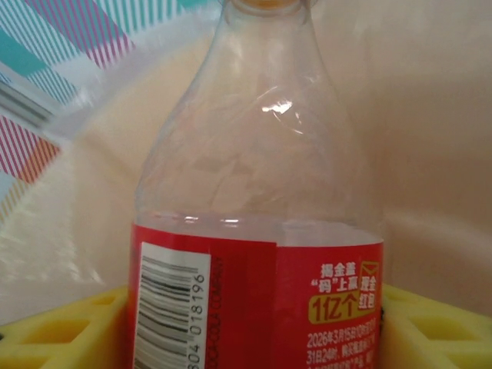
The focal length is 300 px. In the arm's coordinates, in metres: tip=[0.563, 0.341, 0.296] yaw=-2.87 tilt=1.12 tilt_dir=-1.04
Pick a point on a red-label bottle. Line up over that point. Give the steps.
Red-label bottle: pixel (254, 231)
Spot straight below the gripper: (247, 299)
Error right in the picture ≈ 0.019 m
Error up in the picture ≈ 0.003 m
Picture right, in the arm's axes = (cos(yaw), sin(yaw)) = (cos(-2.87), sin(-2.87)) = (-0.963, -0.268)
Picture up, in the arm's axes = (-sin(yaw), cos(yaw)) = (0.268, -0.963)
Move = error right × picture right + error up × picture up = 0.019 × (-0.963, -0.268) + 0.003 × (0.268, -0.963) = (-0.017, -0.008) m
Target = tip + move = (0.563, 0.341) + (-0.017, -0.008) = (0.546, 0.333) m
Length of the move = √((-0.017)² + (-0.008)²) = 0.019 m
Already lined up (within 0.02 m)? 0.019 < 0.02, so yes
